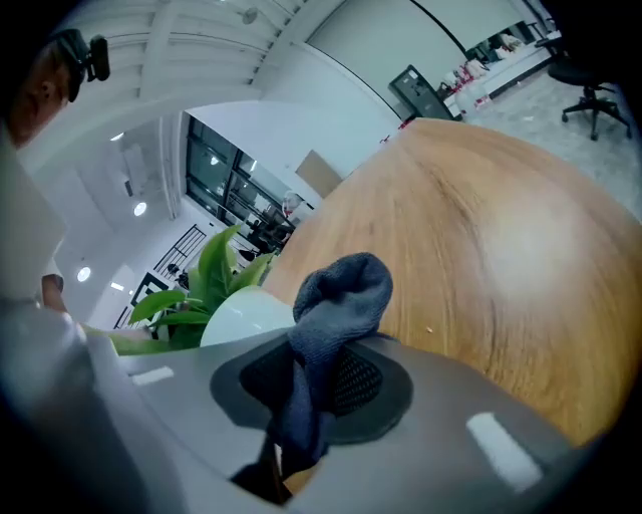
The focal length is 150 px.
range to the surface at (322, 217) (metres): 0.674
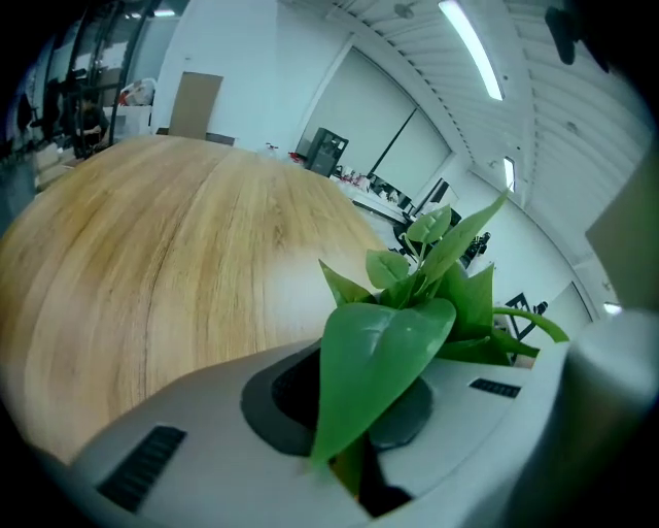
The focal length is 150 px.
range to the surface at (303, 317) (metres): 0.198
